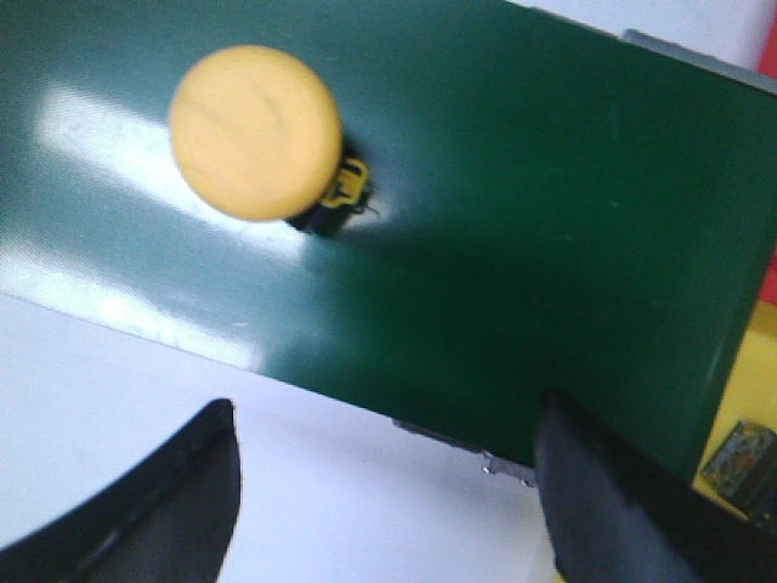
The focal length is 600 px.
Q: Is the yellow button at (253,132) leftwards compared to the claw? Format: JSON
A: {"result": true}
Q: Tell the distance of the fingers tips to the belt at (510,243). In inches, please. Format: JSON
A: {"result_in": 4.4}
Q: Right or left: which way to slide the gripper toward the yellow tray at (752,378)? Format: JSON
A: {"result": "right"}
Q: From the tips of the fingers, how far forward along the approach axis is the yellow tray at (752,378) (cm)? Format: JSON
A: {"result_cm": 15.2}
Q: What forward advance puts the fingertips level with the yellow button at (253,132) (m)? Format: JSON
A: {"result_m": 0.045}
